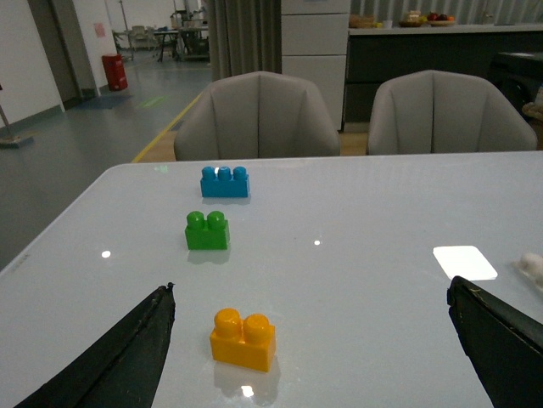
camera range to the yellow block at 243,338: 35 centimetres
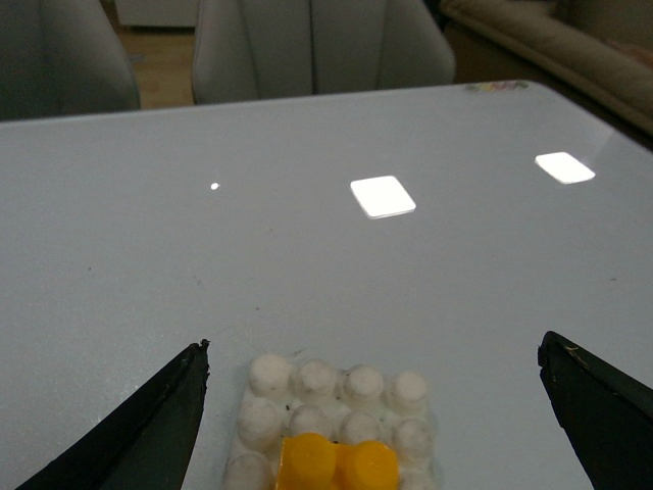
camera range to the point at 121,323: 31 centimetres
